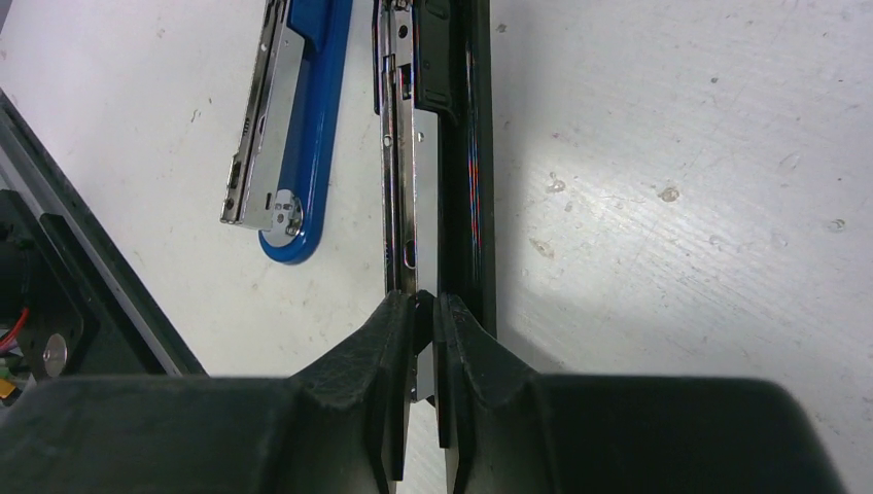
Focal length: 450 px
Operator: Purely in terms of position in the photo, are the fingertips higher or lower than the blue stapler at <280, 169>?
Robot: lower
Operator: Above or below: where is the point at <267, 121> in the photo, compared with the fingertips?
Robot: above
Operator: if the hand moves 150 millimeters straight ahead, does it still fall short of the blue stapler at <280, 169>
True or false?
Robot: false
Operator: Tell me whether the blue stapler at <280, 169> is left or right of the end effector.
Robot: left
